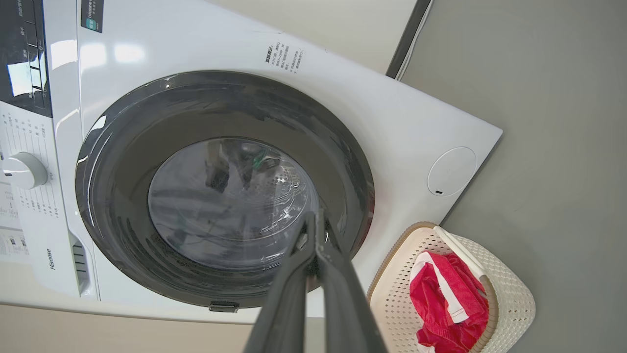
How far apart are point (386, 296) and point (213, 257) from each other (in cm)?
38.9

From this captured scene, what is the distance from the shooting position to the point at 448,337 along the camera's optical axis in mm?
405

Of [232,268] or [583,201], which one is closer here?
[583,201]

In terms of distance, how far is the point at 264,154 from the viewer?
0.426 m

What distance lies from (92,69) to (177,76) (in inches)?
4.68

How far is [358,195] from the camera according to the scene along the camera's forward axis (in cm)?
42.2

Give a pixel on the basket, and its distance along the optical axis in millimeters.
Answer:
(514, 294), 346 millimeters

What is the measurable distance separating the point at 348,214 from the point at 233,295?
31.3 centimetres

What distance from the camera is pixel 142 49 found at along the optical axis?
292 mm

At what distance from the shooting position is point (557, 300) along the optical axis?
0.349m

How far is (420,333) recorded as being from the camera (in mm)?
466

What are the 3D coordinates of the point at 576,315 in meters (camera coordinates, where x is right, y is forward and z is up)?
(0.381, 0.324, -0.202)

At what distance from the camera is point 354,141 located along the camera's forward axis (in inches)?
14.49

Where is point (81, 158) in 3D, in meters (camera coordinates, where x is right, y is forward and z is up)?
(-0.312, 0.310, 0.025)

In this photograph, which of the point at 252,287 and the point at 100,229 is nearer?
the point at 100,229

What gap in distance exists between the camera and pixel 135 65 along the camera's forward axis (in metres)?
0.298

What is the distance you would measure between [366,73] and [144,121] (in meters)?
0.308
